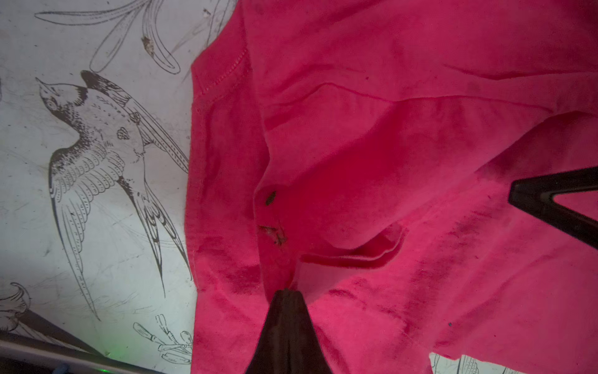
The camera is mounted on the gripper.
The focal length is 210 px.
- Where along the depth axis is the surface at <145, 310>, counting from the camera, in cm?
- around 15.4 cm
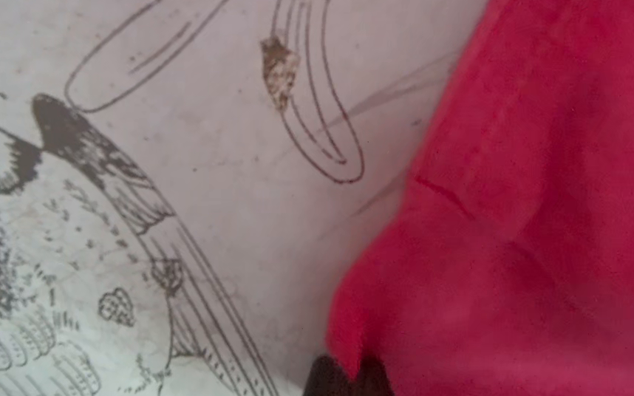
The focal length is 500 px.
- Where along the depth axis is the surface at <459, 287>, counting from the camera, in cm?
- around 8.9 cm
